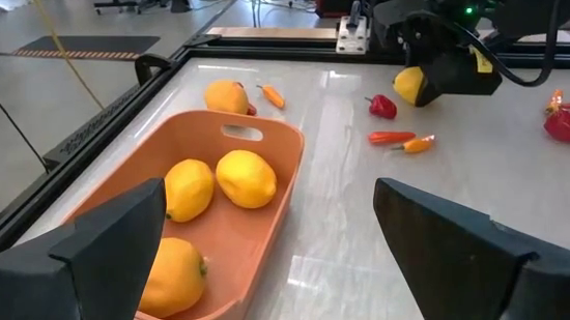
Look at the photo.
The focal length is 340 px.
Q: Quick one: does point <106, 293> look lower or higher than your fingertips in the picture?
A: lower
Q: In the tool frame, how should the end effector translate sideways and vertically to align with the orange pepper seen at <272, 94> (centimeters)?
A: 3.1 cm to the right, then 5.3 cm down
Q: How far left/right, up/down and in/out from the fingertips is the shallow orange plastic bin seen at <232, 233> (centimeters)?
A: 2.1 cm to the left, then 13.7 cm down, then 17.2 cm forward
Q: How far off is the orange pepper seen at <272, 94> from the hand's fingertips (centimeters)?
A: 40.4 cm
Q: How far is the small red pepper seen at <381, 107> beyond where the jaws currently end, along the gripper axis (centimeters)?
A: 33.2 cm
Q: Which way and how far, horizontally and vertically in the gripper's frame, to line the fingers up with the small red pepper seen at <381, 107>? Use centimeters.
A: 17.1 cm to the right, then 5.4 cm down
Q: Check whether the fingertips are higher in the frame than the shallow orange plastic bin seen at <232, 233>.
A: yes
